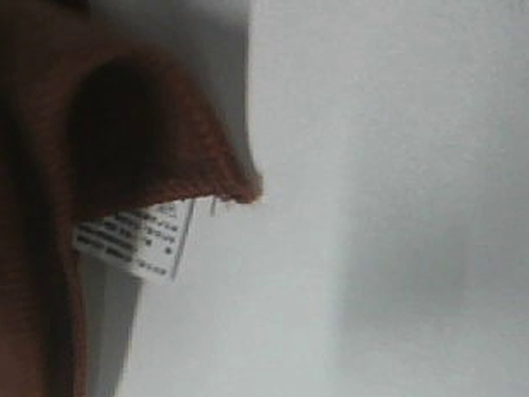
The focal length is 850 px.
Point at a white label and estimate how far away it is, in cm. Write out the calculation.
Location: (142, 238)
Edge pixels: (134, 211), (134, 274)
Apparent size = 274 - 211 = 63 px
Physical size: about 1.4 cm
Distance = focal length * physical size / apparent size = 850 * 1.4 / 63 = 18.9 cm
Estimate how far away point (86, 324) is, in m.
0.199
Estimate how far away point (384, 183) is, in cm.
16.0
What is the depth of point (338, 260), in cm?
16.8
